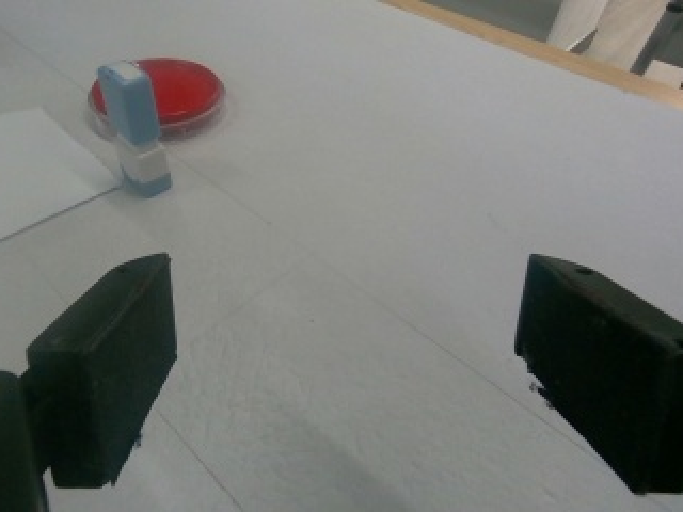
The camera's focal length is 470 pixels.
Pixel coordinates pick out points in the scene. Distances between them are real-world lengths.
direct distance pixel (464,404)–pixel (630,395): 0.103 m
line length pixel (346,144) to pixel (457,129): 0.077 m
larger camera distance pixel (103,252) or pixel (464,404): Pixel (103,252)
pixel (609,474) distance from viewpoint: 0.160 m
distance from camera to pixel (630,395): 0.072 m
